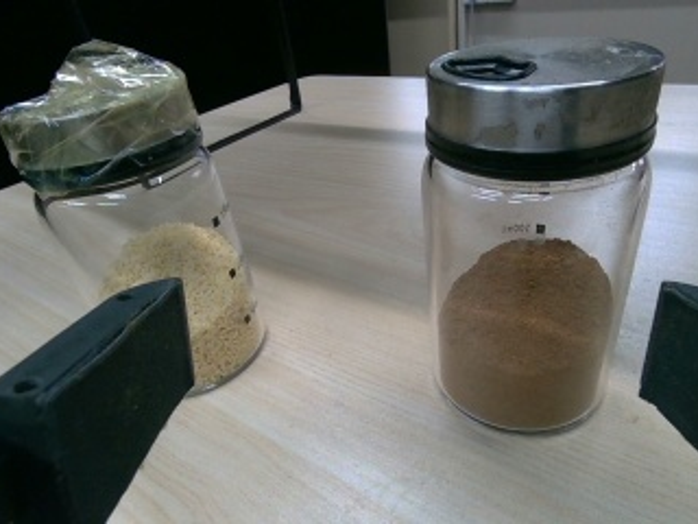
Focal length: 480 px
Prompt: A point one quarter of the way from the foil-wrapped lid at (112,125) toward the metal shaker lid at (542,103) lies on which side of the foil-wrapped lid at (112,125), right or left?
Response: Right

Prompt: To bring the foil-wrapped lid at (112,125) horizontally closer to the brown stuff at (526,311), is moving it rightward in the image the wrong way?
Response: No

